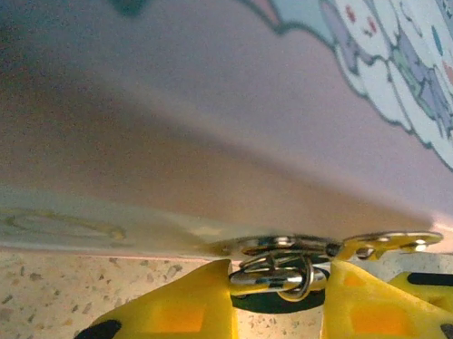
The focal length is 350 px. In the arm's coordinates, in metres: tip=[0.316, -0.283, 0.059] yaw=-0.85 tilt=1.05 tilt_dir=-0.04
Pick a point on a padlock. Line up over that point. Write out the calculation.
Padlock: at (272, 280)
Where the gripper would land: (278, 284)
Error right in the image ~ -0.011 m
Error up in the image ~ 0.002 m
Image right, in the arm's axes = (cos(yaw), sin(yaw)) = (cos(-0.85), sin(-0.85)) = (0.660, -0.751)
Image up, in the arm's axes = (-sin(yaw), cos(yaw)) = (0.751, 0.660)
Move = error right * image right + error up * image up = -0.011 * (0.660, -0.751) + 0.002 * (0.751, 0.660) = (-0.006, 0.010) m
Target = tip + move = (0.316, -0.283) + (-0.006, 0.010) = (0.310, -0.273) m
Distance to move = sqrt((-0.006)**2 + 0.010**2) = 0.012 m
Already lined up (within 0.02 m)? 0.012 < 0.02, so yes
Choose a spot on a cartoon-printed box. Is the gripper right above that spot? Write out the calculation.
Cartoon-printed box: at (257, 101)
Where the gripper would land: (278, 284)
Error right in the image ~ -0.049 m
Error up in the image ~ 0.027 m
Image right, in the arm's axes = (cos(yaw), sin(yaw)) = (cos(-0.85), sin(-0.85)) = (0.660, -0.751)
Image up, in the arm's axes = (-sin(yaw), cos(yaw)) = (0.751, 0.660)
Move = error right * image right + error up * image up = -0.049 * (0.660, -0.751) + 0.027 * (0.751, 0.660) = (-0.012, 0.055) m
Target = tip + move = (0.316, -0.283) + (-0.012, 0.055) = (0.304, -0.228) m
Distance to move = sqrt((-0.012)**2 + 0.055**2) = 0.056 m
Lined up (within 0.02 m)? 0.056 >= 0.02, so no
